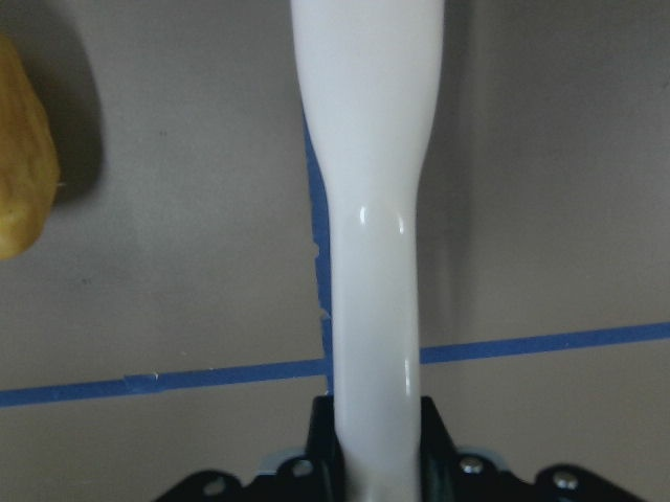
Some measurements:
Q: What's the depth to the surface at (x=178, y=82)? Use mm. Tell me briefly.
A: 190 mm from the camera.
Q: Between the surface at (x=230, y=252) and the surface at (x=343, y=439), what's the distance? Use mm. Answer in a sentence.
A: They're about 114 mm apart.
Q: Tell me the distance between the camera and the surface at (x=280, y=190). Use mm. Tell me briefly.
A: Estimated at 210 mm.
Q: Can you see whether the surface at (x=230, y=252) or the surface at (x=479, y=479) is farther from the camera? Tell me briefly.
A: the surface at (x=230, y=252)
